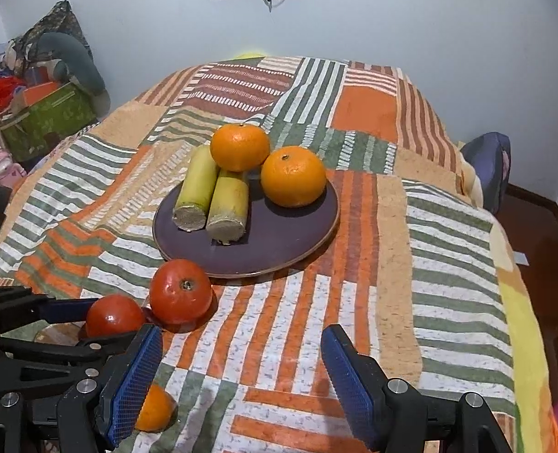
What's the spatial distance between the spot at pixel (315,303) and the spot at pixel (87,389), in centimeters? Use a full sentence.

A straight line from the spot at pixel (315,303) to the spot at pixel (87,389) would be 18.1 centimeters long.

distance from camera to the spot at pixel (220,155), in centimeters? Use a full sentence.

The camera sees the spot at pixel (220,155) at a depth of 28.5 centimeters.

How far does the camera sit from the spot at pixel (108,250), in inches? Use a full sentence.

The spot at pixel (108,250) has a depth from the camera of 10.1 inches.

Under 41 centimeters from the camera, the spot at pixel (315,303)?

yes

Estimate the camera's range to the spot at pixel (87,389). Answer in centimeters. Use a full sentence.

The spot at pixel (87,389) lies at roughly 5.7 centimeters from the camera.

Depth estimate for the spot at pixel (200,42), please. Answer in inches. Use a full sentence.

Relative to the camera, the spot at pixel (200,42) sits at a depth of 44.9 inches.

